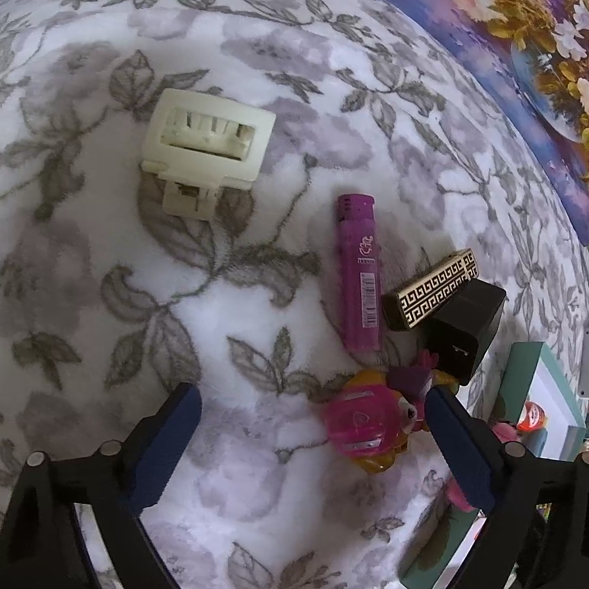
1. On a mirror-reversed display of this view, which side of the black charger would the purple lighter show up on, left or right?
Right
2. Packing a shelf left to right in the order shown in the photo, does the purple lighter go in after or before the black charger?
Before
